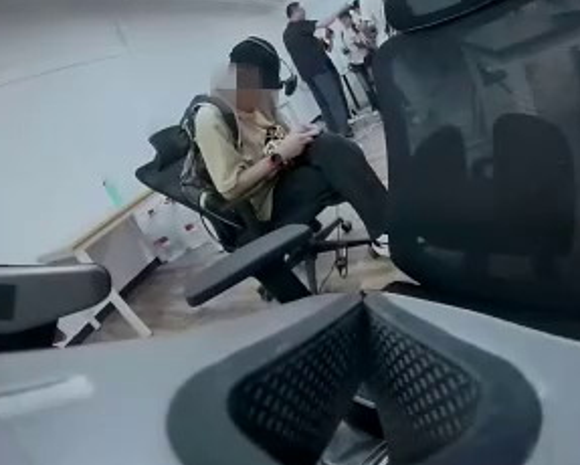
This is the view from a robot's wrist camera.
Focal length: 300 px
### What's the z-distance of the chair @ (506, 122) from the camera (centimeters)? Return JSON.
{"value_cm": 37.6}

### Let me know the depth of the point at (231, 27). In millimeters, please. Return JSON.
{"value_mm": 3855}

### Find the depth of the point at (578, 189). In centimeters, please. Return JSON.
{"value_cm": 30.0}

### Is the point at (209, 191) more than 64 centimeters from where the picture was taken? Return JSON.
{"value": true}

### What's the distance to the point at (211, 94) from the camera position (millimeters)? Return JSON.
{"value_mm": 1099}

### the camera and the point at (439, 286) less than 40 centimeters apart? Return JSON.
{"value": false}

